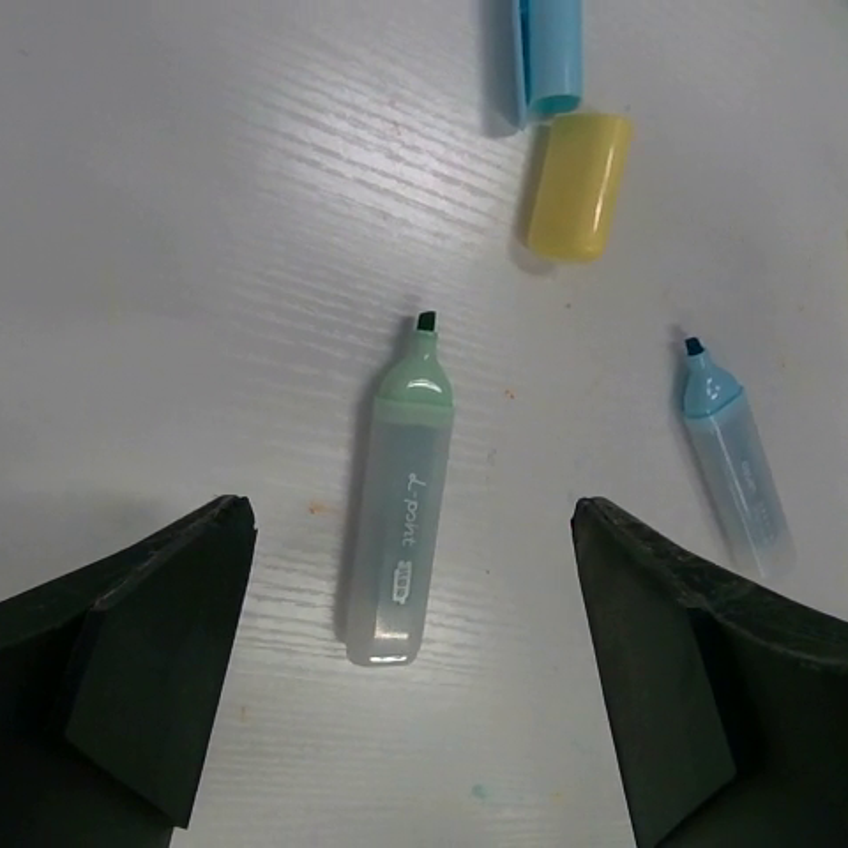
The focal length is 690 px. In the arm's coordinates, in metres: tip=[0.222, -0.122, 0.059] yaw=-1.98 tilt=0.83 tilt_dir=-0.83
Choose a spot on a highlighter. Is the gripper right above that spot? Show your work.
Highlighter: pixel (410, 428)
Where the gripper would land: (345, 466)
Error right in the image ≈ 0.015 m
Error up in the image ≈ 0.012 m
Image right, in the arm's axes = (cos(yaw), sin(yaw)) = (cos(-1.98), sin(-1.98)) = (-0.398, -0.917)
Image up, in the arm's axes = (-sin(yaw), cos(yaw)) = (0.917, -0.398)
Move = error right × image right + error up × image up = 0.015 × (-0.398, -0.917) + 0.012 × (0.917, -0.398) = (0.005, -0.019) m
Goal = tip + move = (0.222, -0.122) + (0.005, -0.019) = (0.227, -0.141) m
Length of the move = √(0.005² + (-0.019)²) = 0.01965 m
Lined up (within 0.02 m)? 0.01965 < 0.02, so yes
